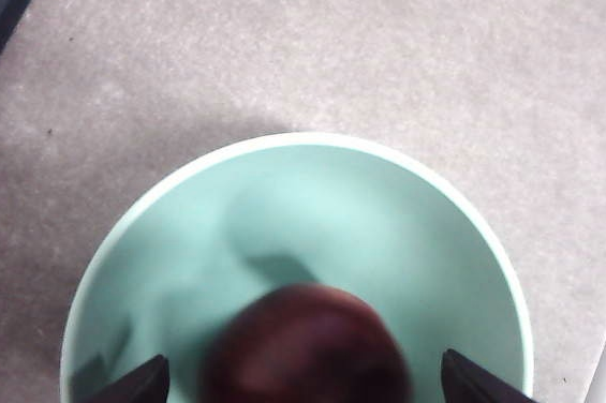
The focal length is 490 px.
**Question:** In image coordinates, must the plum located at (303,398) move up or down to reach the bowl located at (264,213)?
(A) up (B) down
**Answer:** (A)

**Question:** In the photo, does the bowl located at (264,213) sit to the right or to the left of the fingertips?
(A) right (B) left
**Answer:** (B)

